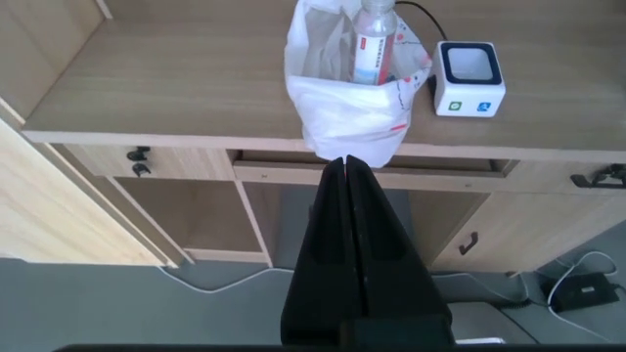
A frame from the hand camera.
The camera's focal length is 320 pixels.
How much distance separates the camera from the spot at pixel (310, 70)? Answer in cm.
Close to 53.5 centimetres.
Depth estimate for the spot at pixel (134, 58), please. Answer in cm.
About 58.8 centimetres from the camera.
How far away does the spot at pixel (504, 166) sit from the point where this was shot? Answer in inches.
21.4 inches from the camera.
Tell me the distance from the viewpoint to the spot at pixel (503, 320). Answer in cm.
It's about 92.1 centimetres away.
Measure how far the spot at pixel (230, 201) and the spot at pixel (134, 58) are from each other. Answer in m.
Best guess: 0.569 metres.
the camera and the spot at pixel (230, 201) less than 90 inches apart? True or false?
True.
